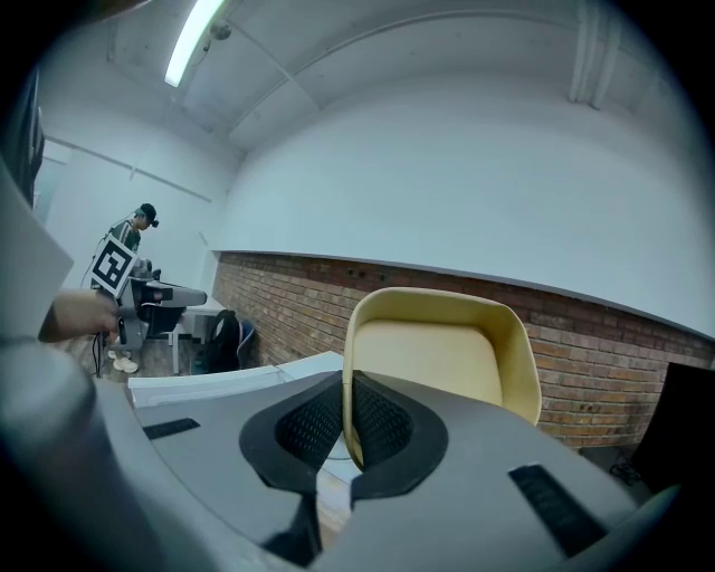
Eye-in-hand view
Quick check: how far is pixel (253,160) from pixel (231,215) (m)? Answer in JSON. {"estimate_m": 0.90}
If I drew a straight line from pixel (321,229) to pixel (432,275), how long would it be (m)? Answer in JSON. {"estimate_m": 0.66}
What's the distance from my viewpoint to pixel (432,275) (m)? Answer in JSON. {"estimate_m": 0.75}
From this vantage point, how far off is pixel (253,160) (m)? Answer in JSON. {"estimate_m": 1.84}
please estimate depth for pixel (231,215)
[m] Answer in JSON. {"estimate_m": 1.75}
What's the range from the camera to pixel (459,235) (m)? Answer in JSON. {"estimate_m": 0.60}
Is pixel (321,229) out past 0.5 metres from the camera? Answer in JSON. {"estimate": true}
